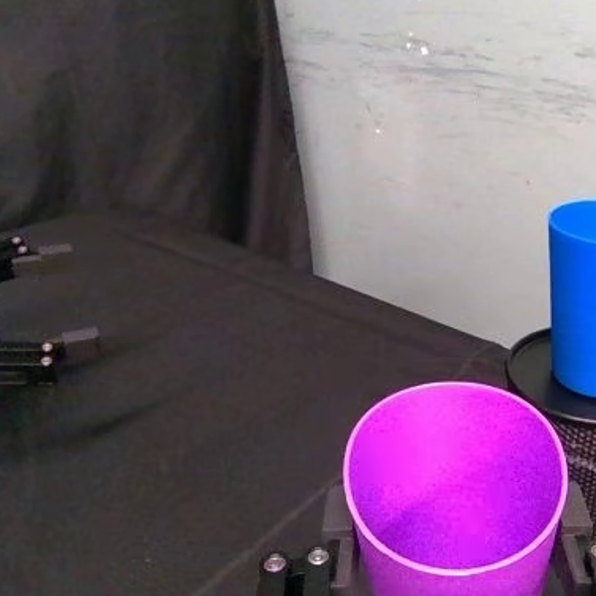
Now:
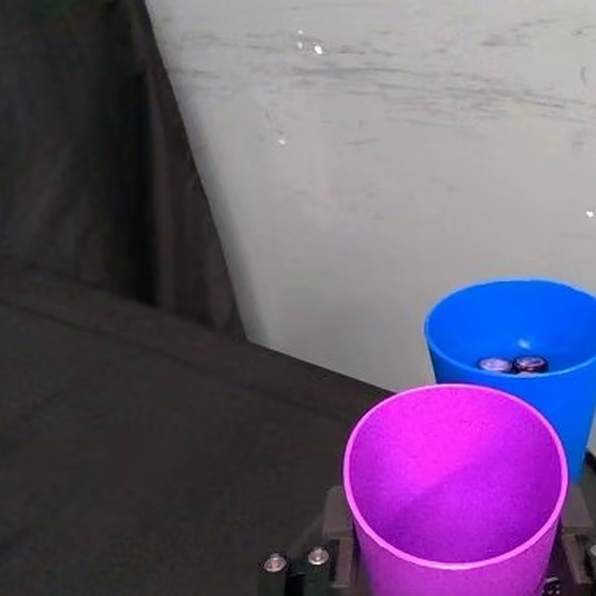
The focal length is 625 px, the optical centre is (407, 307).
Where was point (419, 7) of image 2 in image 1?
[522, 19]
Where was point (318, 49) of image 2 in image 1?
[424, 50]
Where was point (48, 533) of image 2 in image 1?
[186, 403]
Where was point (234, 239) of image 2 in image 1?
[318, 218]
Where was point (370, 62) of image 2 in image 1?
[470, 65]
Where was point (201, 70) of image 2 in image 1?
[313, 62]
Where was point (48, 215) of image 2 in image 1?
[167, 173]
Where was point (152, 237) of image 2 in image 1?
[247, 207]
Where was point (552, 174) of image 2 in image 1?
out of view
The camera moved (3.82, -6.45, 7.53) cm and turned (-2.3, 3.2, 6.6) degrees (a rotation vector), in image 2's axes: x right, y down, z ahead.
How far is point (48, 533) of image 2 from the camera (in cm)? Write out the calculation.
Match in image 1: (186, 403)
Lens distortion: small
Without the rotation = (186, 403) rotated by (2.3, -3.2, -6.6) degrees = (159, 406)
Shift in y = 406 - 533 = -127 px
Pixels from centre = 406 - 307 = 99 px
Depth = (focal length · move down - pixels from centre · move ahead) / shift = (625 · (-6.45) - 99 · 7.53) / (-127) = (-4031.25 - 745.47) / (-127) = -4776.72 / (-127) = 37.6 cm
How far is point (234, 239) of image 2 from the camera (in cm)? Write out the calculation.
Match in image 1: (318, 218)
Lens distortion: small
Without the rotation = (318, 218) rotated by (2.3, -3.2, -6.6) degrees = (270, 204)
Shift in x = 270 - 234 = 36 px
Pixels from centre = 270 - 407 = -137 px
Depth = (focal length · move right - pixels from centre · move ahead) / shift = (625 · 3.82 - (-137) · 7.53) / 36 = (2387.5 - (-1031.61)) / 36 = 3419.11 / 36 = 95.0 cm
